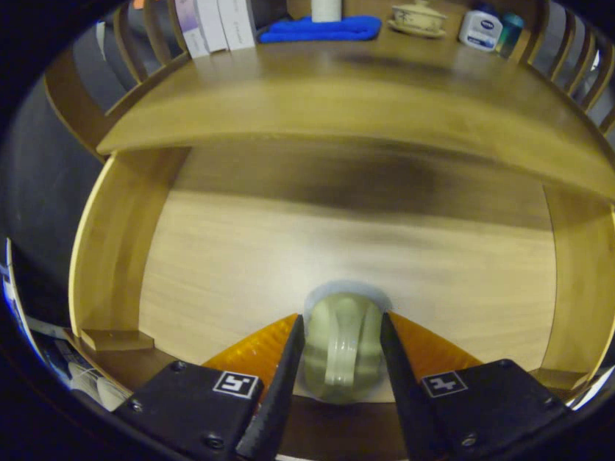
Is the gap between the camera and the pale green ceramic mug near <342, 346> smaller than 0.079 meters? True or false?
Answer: False
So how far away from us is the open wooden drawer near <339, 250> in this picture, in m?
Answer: Approx. 0.202 meters
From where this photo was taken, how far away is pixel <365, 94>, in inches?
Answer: Approx. 4.9 inches
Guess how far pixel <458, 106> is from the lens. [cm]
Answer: Approx. 11.3 centimeters
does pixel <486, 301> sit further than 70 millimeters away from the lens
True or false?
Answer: True
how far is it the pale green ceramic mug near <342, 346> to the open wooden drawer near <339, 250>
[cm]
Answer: Approx. 10.0 centimeters
